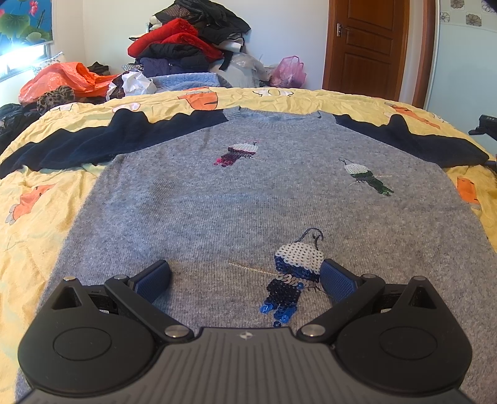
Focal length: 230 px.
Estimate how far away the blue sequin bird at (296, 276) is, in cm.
14.4
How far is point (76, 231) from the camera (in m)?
0.15
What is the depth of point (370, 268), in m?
0.14
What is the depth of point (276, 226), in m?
0.17
